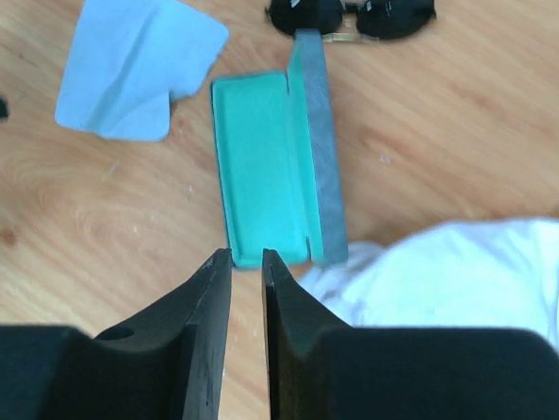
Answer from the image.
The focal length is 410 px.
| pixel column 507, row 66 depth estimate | 36.4 cm |
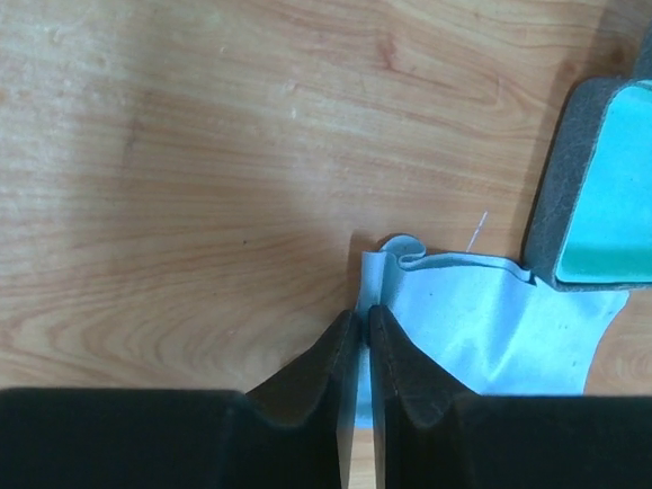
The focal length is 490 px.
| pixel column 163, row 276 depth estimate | 12.8 cm |
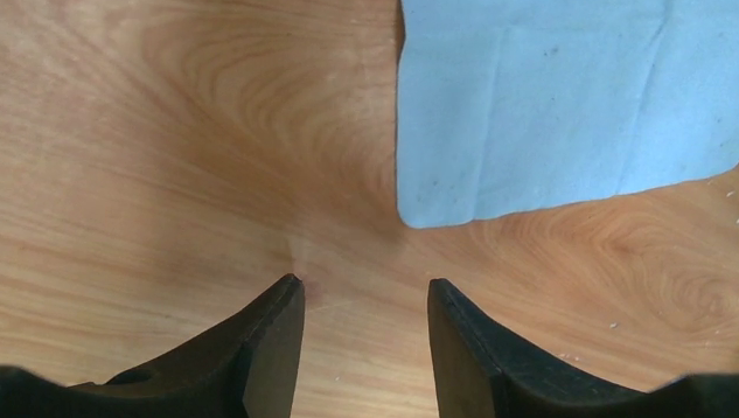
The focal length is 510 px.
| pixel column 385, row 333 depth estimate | 18.1 cm |
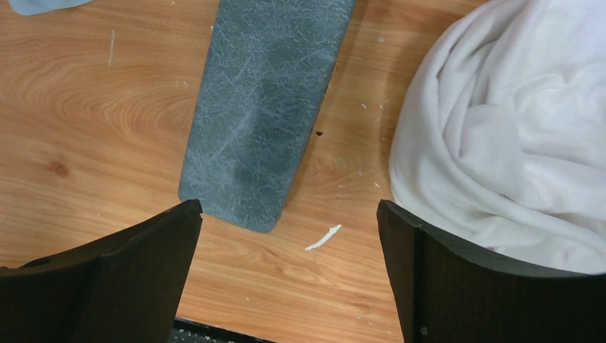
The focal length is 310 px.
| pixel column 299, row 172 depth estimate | 21.5 cm |
